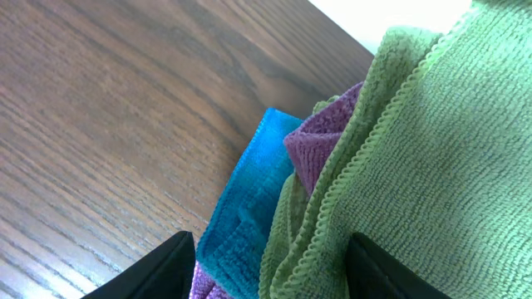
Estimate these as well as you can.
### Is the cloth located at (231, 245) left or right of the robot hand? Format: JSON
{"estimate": "left"}

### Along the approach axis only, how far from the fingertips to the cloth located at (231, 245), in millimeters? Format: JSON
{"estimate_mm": 18}

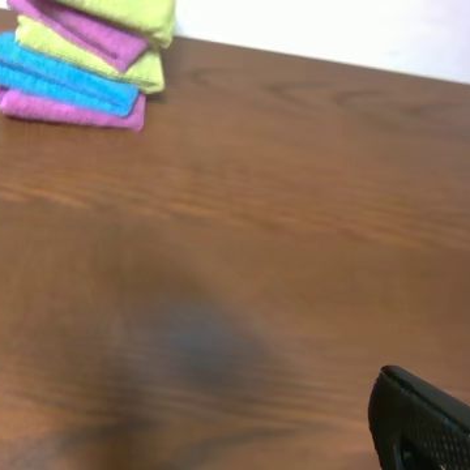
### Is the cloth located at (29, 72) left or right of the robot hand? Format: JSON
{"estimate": "left"}

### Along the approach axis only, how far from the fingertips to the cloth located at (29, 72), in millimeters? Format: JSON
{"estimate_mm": 372}

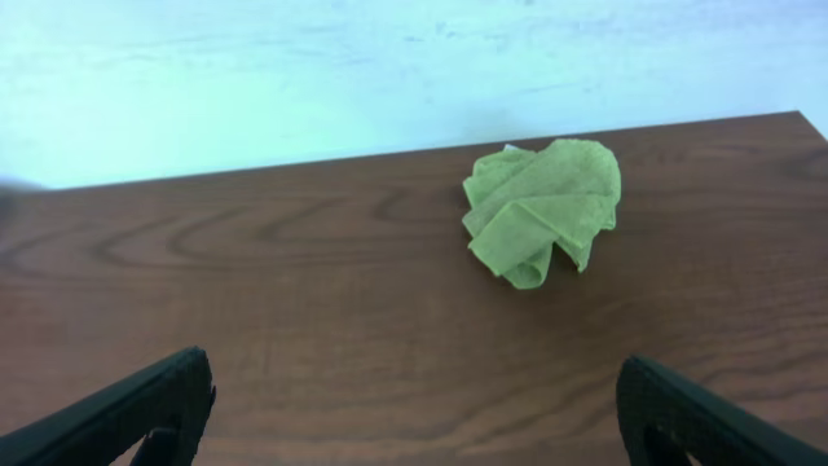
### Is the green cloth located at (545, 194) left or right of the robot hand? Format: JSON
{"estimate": "right"}

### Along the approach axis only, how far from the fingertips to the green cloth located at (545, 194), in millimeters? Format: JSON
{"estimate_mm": 364}

